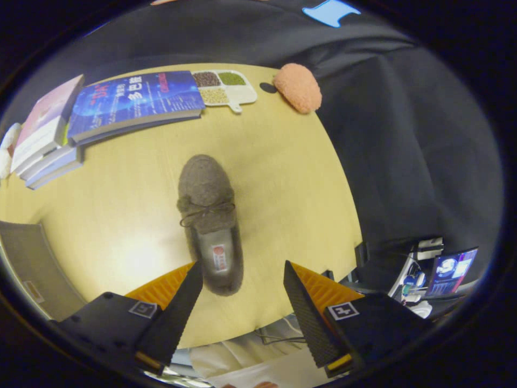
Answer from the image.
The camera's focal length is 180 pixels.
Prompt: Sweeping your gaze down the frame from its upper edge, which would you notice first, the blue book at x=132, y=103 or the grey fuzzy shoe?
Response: The blue book

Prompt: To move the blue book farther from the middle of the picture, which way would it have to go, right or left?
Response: Left

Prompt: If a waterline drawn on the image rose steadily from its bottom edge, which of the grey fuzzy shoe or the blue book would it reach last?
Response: The blue book

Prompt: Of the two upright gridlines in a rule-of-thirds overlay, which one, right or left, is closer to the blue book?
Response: Left

